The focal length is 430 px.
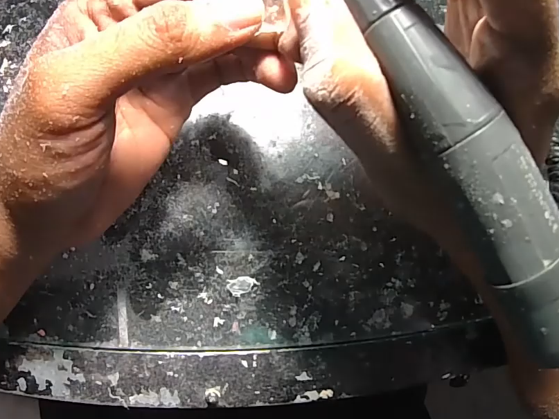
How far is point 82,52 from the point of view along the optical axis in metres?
0.10

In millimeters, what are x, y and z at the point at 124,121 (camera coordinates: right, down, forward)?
(-62, -34, 159)

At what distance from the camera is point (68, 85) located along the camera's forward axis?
0.330 ft

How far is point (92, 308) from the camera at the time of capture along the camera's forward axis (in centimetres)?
20.7

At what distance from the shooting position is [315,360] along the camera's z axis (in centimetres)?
22.2

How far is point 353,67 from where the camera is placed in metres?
0.10

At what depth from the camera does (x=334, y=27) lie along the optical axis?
101mm

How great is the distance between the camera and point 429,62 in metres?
0.09

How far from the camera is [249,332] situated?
0.713ft

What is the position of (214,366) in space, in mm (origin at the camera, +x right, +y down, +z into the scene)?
(-34, 84, 214)

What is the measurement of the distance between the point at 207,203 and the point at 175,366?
90 millimetres

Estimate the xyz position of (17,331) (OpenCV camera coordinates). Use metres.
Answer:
(-0.146, 0.072, 0.201)

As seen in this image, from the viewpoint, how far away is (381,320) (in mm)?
229

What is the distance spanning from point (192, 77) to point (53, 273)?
0.13 meters

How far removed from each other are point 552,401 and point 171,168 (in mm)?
258
